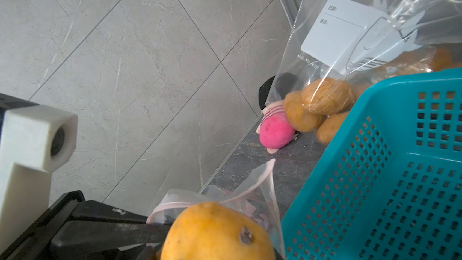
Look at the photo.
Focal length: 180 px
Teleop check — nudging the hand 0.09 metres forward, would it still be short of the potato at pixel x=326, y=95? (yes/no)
yes
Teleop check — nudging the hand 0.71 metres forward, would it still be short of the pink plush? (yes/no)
no
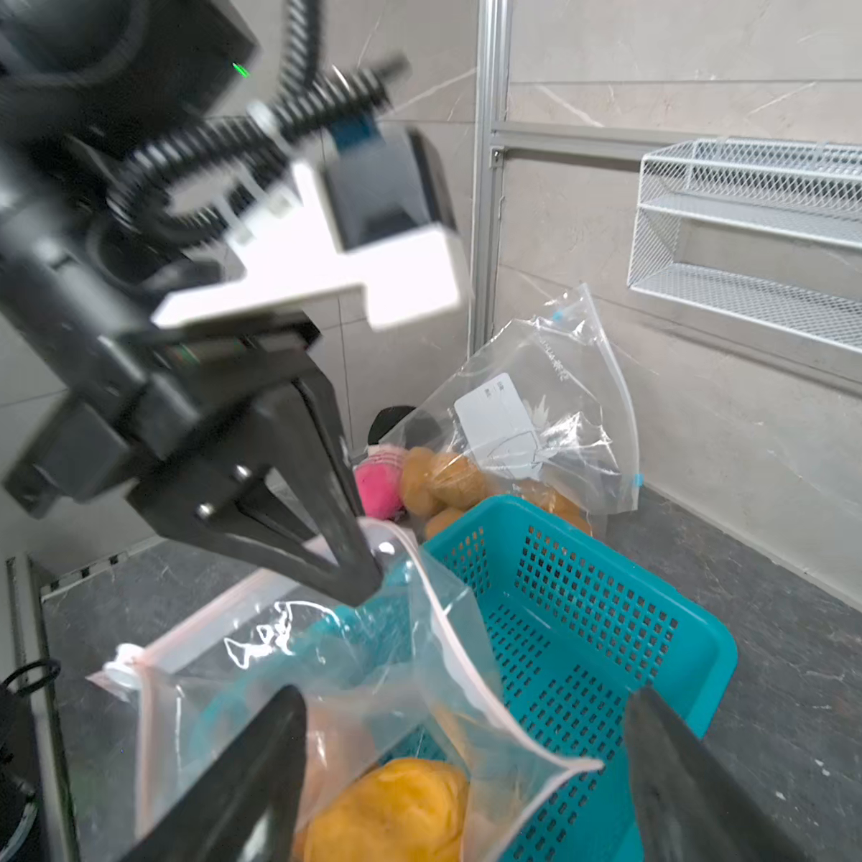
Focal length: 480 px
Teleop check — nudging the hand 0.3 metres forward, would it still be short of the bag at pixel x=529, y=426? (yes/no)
yes
